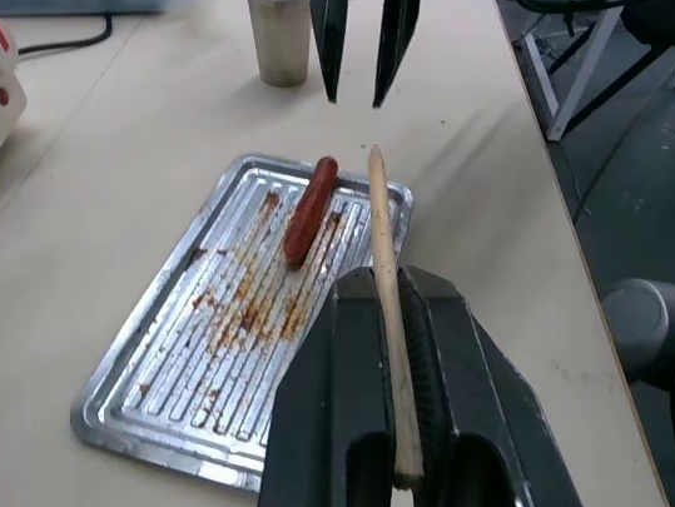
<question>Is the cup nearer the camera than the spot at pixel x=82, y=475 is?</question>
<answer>no</answer>
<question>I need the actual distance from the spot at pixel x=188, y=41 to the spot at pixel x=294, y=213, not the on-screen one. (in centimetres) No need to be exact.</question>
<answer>30</answer>
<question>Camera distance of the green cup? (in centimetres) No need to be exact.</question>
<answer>not found</answer>
